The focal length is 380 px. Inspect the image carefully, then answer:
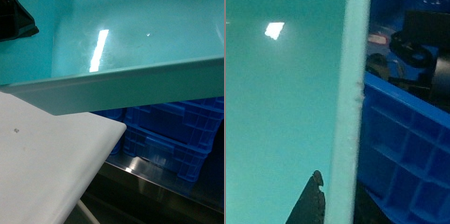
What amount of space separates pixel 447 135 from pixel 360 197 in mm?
266

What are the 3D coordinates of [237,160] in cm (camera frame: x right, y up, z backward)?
(-4.1, -2.0, -15.3)

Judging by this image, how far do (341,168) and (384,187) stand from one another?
0.363 metres

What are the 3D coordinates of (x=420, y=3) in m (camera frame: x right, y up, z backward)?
(0.141, 0.187, -0.657)

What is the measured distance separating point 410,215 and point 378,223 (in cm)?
35.7

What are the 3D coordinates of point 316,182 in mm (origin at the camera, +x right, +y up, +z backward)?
(-5, -17, -90)

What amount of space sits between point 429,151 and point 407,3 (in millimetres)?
449

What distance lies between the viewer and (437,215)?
0.403m

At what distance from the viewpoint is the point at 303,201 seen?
3.31 inches

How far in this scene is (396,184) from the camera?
0.412 m

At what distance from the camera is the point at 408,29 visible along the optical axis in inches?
21.04

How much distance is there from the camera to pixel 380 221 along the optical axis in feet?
0.263

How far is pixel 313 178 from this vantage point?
92 mm

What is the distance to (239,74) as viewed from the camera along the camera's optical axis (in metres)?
0.163

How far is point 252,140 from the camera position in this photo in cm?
15.5

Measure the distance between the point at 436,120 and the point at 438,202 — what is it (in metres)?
0.106

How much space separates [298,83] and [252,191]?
0.158 ft

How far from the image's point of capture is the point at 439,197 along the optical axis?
389 millimetres
